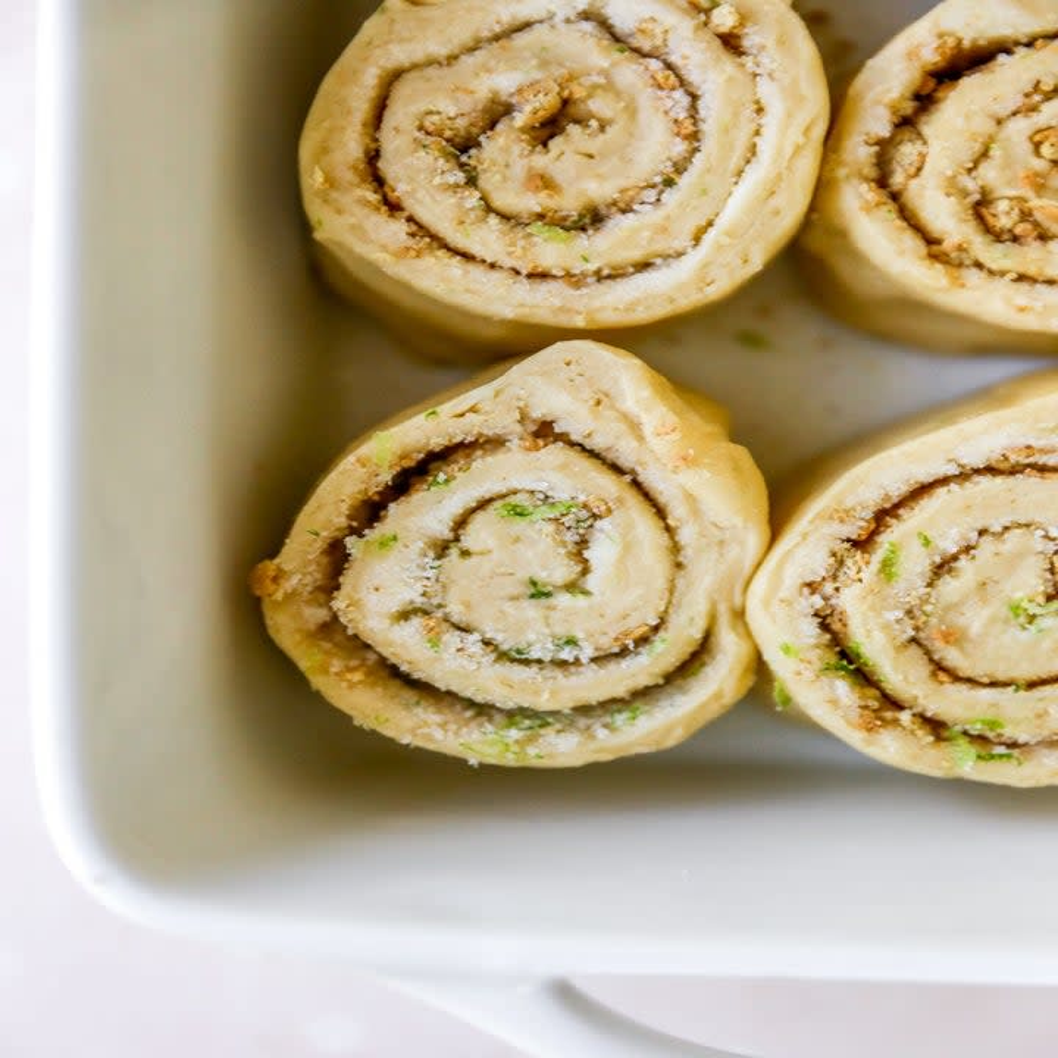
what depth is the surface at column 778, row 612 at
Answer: Around 30.5 cm.
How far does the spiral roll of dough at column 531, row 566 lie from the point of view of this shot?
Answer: Depth: 31.1 cm.
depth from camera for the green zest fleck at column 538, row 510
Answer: I'd estimate 31.0 cm.
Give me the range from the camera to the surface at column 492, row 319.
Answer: The depth is 31.1 cm.
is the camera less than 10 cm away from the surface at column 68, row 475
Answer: No
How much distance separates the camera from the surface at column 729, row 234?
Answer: 30.6 cm.
